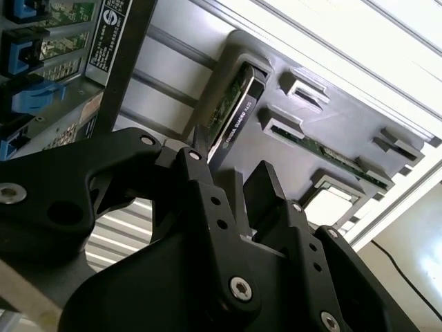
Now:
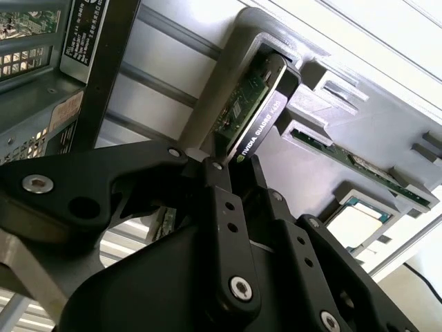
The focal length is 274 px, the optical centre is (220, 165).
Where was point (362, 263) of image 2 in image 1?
hidden
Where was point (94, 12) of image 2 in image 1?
[114, 32]
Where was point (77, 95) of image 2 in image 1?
[98, 95]
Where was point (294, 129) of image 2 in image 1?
[273, 125]
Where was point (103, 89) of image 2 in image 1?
[119, 91]
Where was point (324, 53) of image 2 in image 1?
[297, 65]
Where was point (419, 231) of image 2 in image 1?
[383, 211]
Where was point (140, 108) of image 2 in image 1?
[148, 106]
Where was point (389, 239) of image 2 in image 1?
[358, 219]
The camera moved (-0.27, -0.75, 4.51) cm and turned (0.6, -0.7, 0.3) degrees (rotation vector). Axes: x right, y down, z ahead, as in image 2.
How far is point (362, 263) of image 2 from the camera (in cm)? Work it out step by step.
Same point in image 1: hidden, so can't triangulate
Estimated depth ≈ 30.0 cm
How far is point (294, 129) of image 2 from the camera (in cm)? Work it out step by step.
Same point in image 1: (273, 125)
Lens distortion: small
Without the rotation = (273, 125) rotated by (-0.6, 0.7, -0.3) degrees = (276, 128)
Shift in x = 276 - 294 = -18 px
Pixels from centre = 276 - 220 = 56 px
Depth = (focal length × move right - pixels from centre × move ahead) / shift = (274 × (-0.27) - 56 × 4.51) / (-18) = (-73.98 - 252.56) / (-18) = -326.54 / (-18) = 18.1 cm
